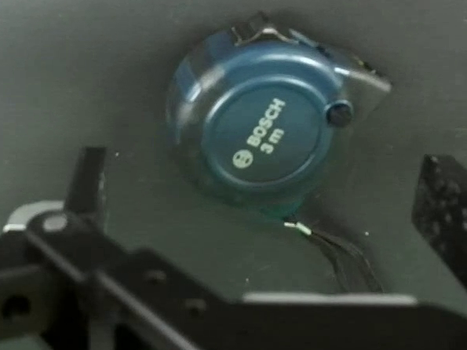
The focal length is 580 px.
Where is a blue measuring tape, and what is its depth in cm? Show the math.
Position in the image: (268, 131)
Edge pixels: (198, 188), (313, 40)
Apparent span = √((313 - 198)² + (188 - 40)²) = 187 px
Actual span ≈ 6.2 cm
Distance from the camera = focal length × actual span / apparent span = 580 × 6.2 / 187 = 19.2 cm
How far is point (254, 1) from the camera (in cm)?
20.0
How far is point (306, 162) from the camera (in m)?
0.192
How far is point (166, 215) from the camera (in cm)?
23.7
